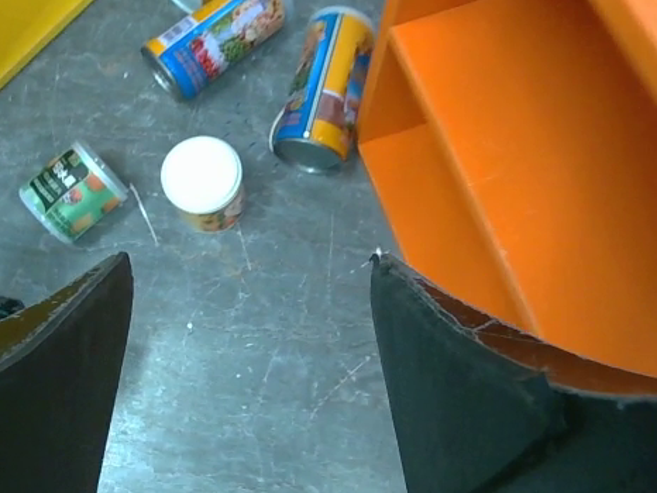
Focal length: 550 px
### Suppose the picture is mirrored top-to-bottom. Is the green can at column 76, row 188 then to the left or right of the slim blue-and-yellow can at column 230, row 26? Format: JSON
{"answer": "left"}

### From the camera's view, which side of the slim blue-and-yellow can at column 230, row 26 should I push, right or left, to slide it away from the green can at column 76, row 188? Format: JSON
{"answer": "left"}

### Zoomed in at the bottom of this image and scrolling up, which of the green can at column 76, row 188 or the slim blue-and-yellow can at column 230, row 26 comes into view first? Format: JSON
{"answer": "the green can"}

